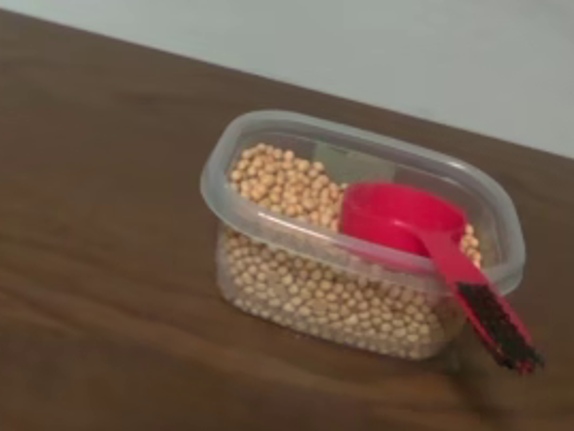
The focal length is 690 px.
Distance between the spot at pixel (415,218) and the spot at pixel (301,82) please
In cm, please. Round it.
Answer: The spot at pixel (301,82) lies at a distance from the spot at pixel (415,218) of about 29 cm.
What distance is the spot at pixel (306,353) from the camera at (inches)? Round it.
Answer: The range from the camera to the spot at pixel (306,353) is 14 in.
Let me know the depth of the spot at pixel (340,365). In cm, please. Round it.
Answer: The z-distance from the camera to the spot at pixel (340,365) is 35 cm.
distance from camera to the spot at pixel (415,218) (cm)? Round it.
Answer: Along the camera's viewing axis, the spot at pixel (415,218) is 36 cm out.
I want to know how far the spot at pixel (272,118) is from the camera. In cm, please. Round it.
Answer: Along the camera's viewing axis, the spot at pixel (272,118) is 39 cm out.
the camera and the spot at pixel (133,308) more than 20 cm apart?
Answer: Yes.
